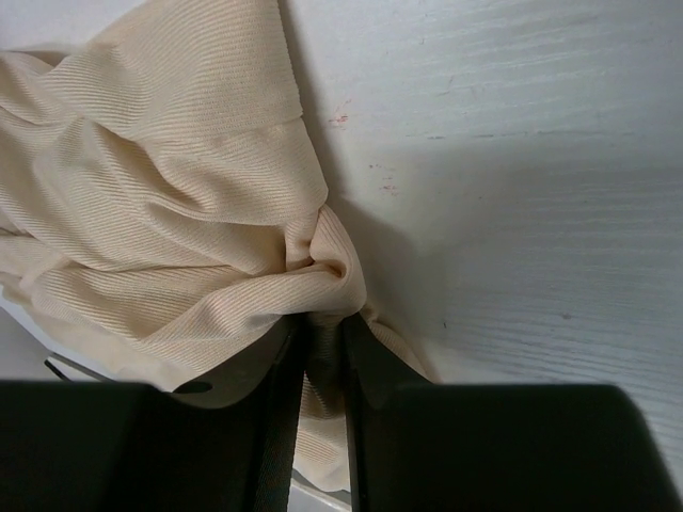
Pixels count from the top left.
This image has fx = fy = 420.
(1) gripper has to go right for the trousers seen at 161,213? Reply YES or NO.
Solution: NO
(2) If I'm looking through this camera, how far away is the trousers seen at 161,213? Use cm. Roughly is fine.
Solution: 13
